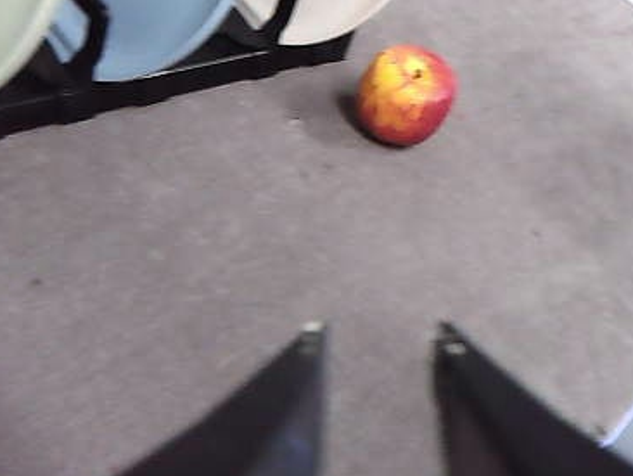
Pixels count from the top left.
The distance from the fingertips to the apple is 17.4 inches.
The distance from the fingertips to the rack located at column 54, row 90 is 16.0 inches.
